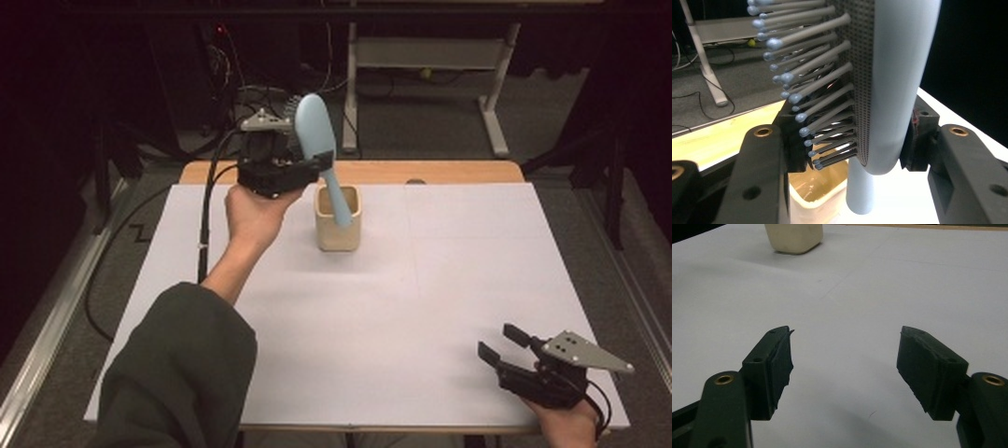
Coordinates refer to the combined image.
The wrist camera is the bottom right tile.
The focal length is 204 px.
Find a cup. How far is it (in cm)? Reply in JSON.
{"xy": [794, 236], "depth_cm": 32.4}
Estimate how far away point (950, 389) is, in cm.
7.2
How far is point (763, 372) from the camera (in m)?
0.070
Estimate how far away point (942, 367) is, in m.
0.071
